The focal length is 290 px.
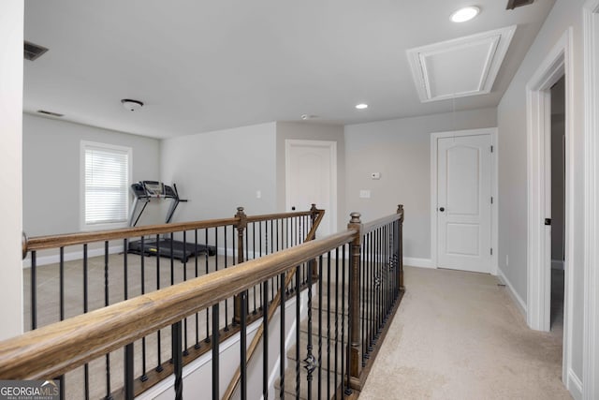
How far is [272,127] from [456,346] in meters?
3.97

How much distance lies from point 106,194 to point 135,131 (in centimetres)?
133

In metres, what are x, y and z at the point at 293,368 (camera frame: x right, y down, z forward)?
(-0.06, 1.54, 2.62)

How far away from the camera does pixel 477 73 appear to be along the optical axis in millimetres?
2967

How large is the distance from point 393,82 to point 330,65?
2.81 ft

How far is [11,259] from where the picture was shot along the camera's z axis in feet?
3.77

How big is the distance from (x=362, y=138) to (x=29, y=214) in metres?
5.48

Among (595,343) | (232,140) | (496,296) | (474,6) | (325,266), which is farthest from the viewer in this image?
(232,140)

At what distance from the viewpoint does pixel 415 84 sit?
10.7 feet

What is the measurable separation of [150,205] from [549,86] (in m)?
6.61

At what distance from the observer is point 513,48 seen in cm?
249

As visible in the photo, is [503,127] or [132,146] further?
[132,146]

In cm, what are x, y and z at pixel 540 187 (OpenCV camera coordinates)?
(195, -10, 232)

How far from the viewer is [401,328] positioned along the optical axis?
2.44 meters

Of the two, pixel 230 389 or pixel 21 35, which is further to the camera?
pixel 230 389

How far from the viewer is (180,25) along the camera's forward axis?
2154 mm

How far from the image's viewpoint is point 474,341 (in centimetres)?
224

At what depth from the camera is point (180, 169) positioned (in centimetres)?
611

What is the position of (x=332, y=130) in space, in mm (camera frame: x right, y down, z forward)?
(583, -1215, 5031)

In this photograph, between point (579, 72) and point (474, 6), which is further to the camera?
point (474, 6)

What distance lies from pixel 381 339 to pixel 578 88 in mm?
2002

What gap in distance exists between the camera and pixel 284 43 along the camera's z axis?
2.40 meters

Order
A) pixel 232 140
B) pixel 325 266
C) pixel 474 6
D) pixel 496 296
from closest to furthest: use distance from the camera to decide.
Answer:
pixel 474 6
pixel 496 296
pixel 325 266
pixel 232 140
